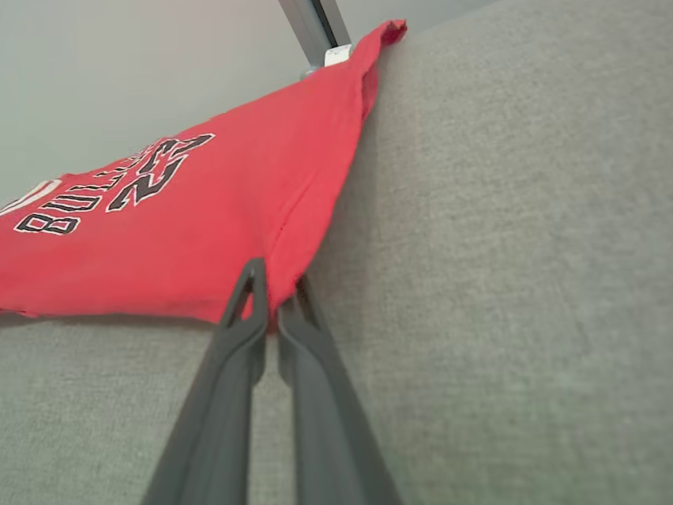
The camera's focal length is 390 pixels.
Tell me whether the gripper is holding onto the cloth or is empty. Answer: The gripper's jaws are closed on a corner of the cloth.
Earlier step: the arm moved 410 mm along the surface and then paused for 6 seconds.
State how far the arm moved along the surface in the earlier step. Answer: The arm moved 410 mm along the surface.
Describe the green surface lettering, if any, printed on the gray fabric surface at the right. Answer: There is no lettering there; the gray surface is plain.
Tell me the distance from the viewpoint to the garment @ column 184, row 228. Give it in cm. Answer: 17.7 centimetres
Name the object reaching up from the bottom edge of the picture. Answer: A dark gray two-fingered gripper
